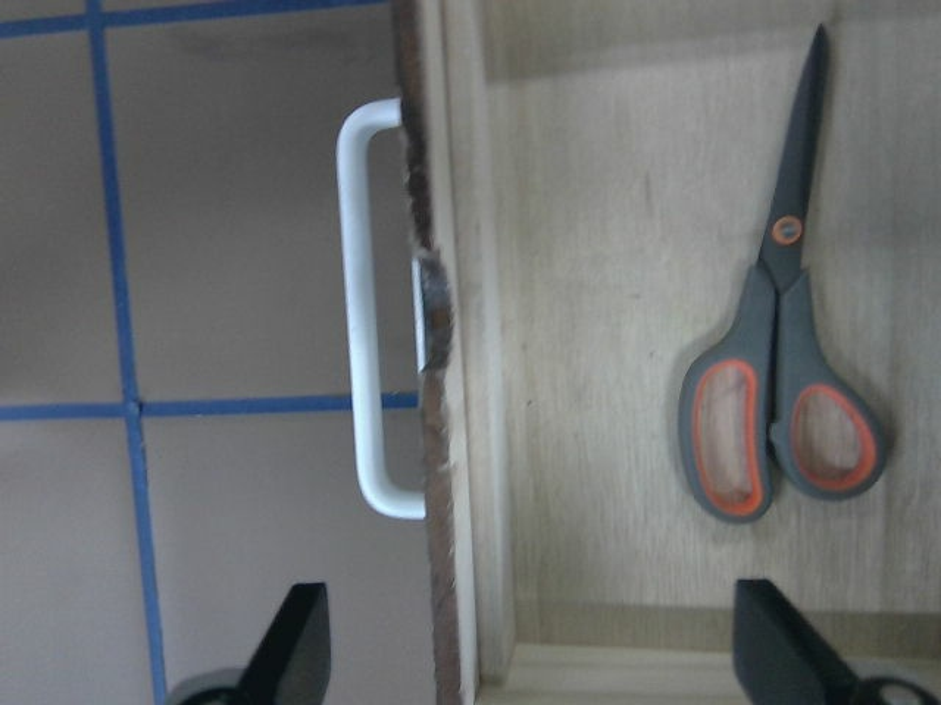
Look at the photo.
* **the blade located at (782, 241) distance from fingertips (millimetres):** 183
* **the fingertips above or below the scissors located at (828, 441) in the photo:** below
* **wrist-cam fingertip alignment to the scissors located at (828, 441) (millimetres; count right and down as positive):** [132, -10]
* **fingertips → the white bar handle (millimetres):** 123
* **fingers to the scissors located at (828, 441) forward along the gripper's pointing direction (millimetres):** 118
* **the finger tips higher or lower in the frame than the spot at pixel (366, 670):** higher
